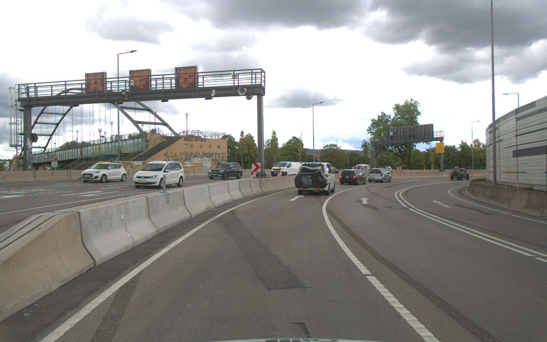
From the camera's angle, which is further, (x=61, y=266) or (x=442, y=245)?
(x=442, y=245)

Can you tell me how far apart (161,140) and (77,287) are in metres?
57.3

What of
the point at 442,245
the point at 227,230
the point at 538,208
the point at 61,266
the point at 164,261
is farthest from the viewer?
the point at 538,208

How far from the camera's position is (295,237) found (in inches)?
413

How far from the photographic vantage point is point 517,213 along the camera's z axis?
18419mm

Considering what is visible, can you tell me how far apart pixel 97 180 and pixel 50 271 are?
106ft

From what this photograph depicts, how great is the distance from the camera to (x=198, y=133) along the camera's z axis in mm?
58754

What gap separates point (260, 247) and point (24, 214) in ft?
31.1

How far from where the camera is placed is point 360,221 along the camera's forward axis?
14.1 m

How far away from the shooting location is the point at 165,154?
55.4 m

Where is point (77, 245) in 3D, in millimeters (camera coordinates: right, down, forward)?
(-2981, 1101, 6848)

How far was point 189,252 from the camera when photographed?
27.6ft

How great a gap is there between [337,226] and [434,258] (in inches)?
176

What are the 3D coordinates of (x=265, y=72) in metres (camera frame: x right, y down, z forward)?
(-0.86, -6.03, 30.35)

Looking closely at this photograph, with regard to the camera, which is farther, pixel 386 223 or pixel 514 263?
pixel 386 223

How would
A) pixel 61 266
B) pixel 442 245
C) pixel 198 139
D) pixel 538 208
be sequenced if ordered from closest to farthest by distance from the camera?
1. pixel 61 266
2. pixel 442 245
3. pixel 538 208
4. pixel 198 139

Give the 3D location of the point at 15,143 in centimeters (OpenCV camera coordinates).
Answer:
(-1957, -174, 3425)

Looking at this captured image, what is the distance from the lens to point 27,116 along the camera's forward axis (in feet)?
110

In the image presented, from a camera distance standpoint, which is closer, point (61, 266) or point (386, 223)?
point (61, 266)

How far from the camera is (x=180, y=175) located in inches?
1263

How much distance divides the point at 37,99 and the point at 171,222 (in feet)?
88.0

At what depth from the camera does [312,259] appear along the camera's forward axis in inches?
314

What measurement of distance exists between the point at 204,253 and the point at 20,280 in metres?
3.65
